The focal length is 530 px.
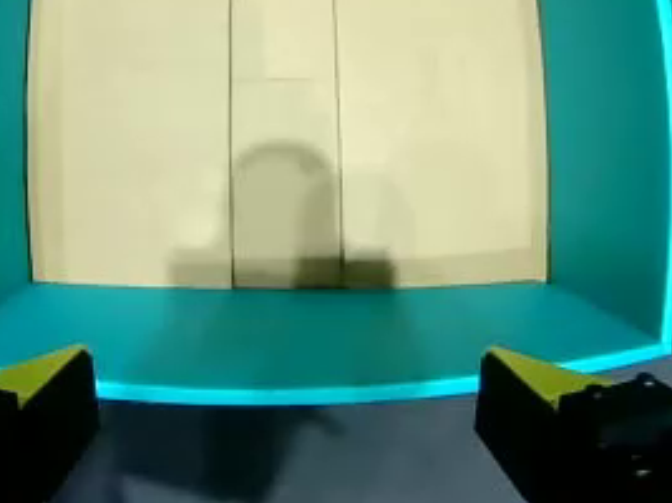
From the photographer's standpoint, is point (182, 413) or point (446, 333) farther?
point (182, 413)

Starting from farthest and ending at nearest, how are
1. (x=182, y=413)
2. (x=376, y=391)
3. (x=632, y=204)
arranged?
1. (x=182, y=413)
2. (x=632, y=204)
3. (x=376, y=391)

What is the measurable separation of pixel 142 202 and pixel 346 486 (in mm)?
251

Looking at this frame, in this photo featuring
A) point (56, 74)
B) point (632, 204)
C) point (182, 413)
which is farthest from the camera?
point (182, 413)

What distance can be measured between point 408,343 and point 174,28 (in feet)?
0.769

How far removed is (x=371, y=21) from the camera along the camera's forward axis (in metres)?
0.314

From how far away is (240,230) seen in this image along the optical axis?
330mm

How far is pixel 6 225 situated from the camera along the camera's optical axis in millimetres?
289

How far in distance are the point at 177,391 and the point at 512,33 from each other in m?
0.297

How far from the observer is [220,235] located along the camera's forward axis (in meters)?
0.329

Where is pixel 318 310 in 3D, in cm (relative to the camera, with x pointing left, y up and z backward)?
(1.0, -3.4, -30.2)

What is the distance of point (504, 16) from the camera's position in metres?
0.321

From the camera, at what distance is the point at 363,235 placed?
0.336m

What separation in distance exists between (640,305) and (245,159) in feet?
0.802

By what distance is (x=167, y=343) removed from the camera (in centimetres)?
24.9

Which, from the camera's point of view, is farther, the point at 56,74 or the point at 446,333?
the point at 56,74

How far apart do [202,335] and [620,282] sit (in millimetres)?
223

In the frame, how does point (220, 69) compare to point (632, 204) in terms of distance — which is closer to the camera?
point (632, 204)

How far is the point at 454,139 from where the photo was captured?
332mm

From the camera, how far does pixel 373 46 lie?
317 mm

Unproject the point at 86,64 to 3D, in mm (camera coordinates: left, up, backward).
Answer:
(162, 118, -303)

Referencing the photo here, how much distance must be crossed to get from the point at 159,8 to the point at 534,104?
0.257m

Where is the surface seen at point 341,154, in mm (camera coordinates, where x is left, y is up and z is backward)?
(-3, 60, -327)
